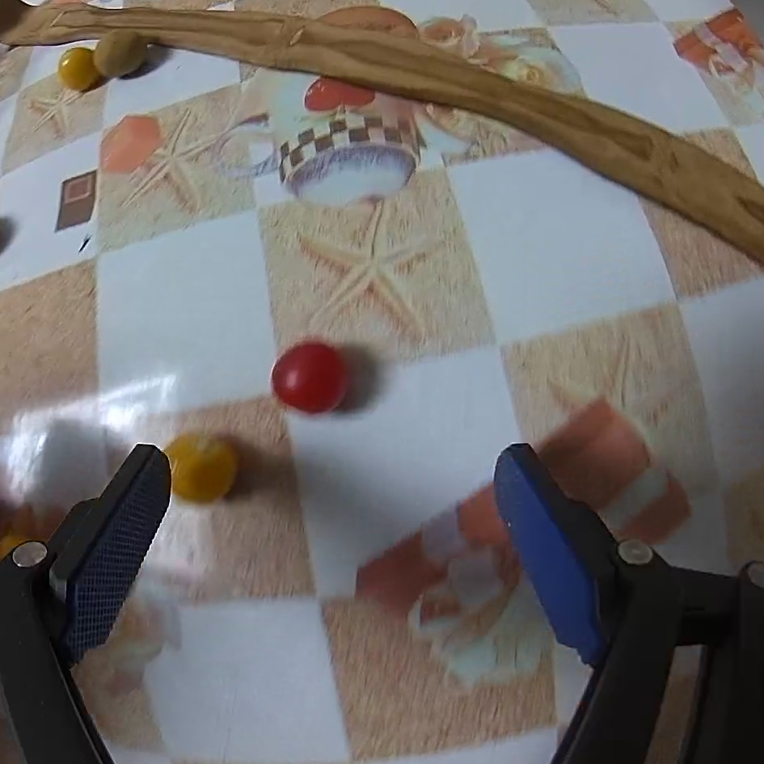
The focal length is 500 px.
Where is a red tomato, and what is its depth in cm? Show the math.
Position in the image: (309, 377)
Edges: (272, 377), (347, 377)
Span in the image = 347 - 272 = 75 px
Real span: about 2.0 cm
Distance = focal length * real span / span in the image = 500 * 2.0 / 75 = 13.3 cm
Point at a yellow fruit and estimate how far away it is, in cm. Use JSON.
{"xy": [205, 464], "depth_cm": 13.0}
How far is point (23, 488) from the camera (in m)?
0.155
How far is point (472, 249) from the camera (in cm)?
15.2
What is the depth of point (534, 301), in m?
0.144
